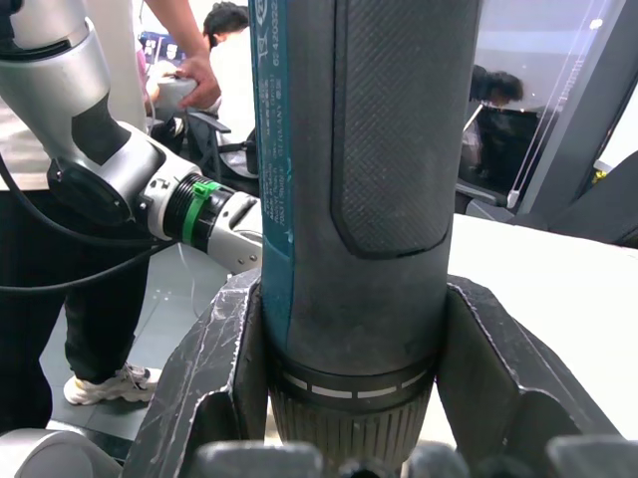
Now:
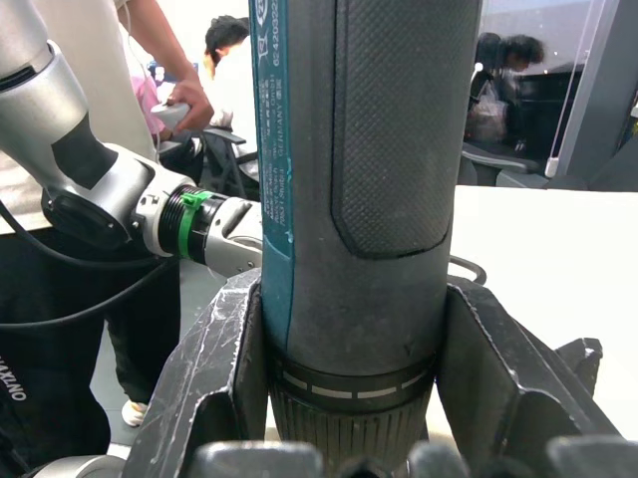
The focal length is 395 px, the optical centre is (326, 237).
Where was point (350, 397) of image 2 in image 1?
moved
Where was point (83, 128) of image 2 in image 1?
[102, 105]
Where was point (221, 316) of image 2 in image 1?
on the gripper
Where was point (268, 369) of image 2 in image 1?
on the gripper
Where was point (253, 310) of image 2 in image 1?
on the gripper
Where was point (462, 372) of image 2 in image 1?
on the gripper
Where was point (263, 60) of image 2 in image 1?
on the gripper
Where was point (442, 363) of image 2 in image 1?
on the gripper
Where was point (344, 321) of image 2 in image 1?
moved
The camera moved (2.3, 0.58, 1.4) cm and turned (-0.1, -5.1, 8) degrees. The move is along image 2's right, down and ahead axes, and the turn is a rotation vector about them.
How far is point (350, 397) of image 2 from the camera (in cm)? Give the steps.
Match in image 1: it moved, so can't triangulate
Depth ≈ 7.4 cm
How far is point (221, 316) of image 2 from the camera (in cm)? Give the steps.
Match in image 1: it moves with the camera, so can't triangulate
Depth ≈ 7.1 cm
